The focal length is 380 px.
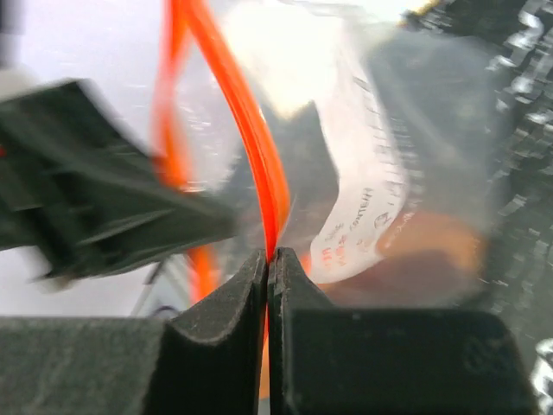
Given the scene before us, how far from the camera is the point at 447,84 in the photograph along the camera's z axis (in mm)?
476

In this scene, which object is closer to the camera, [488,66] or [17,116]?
[17,116]

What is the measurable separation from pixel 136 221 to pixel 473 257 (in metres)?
0.345

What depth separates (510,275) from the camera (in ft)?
1.184

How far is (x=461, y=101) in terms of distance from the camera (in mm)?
455

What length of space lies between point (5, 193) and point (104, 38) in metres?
0.458

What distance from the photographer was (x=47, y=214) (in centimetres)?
19.6

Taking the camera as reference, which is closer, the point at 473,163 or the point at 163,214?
the point at 163,214

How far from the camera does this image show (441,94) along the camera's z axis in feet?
1.563

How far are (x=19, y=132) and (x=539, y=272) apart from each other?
41.9 cm

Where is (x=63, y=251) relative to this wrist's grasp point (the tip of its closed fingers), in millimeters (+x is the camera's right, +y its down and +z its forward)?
(-112, 5, 55)

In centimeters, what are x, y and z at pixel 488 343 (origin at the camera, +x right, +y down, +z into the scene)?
(1.8, 1.2, 3.1)

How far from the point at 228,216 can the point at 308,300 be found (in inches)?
4.36

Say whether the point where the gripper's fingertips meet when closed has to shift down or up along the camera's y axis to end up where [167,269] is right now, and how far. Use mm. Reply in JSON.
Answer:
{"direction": "down", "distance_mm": 107}

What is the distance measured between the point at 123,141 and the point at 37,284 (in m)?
0.574

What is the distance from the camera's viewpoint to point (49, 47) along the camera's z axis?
524 mm

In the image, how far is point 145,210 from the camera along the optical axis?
0.196 m

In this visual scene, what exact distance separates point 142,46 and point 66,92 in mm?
441

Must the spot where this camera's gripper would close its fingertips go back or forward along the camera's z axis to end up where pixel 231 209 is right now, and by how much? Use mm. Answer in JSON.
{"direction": "forward", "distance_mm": 47}

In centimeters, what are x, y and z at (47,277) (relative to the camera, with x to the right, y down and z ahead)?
(-12.0, 3.6, 19.8)

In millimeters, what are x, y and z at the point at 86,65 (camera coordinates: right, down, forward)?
(-277, -208, 557)

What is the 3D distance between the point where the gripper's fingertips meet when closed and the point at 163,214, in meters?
0.074

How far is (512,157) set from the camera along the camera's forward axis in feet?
1.293

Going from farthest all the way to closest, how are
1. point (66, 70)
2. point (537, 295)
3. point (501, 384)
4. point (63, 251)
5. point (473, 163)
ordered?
point (66, 70)
point (473, 163)
point (537, 295)
point (63, 251)
point (501, 384)

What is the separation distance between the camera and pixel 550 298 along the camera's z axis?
0.333 metres

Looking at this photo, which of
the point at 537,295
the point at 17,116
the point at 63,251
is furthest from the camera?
the point at 537,295

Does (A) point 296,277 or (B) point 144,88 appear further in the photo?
(B) point 144,88
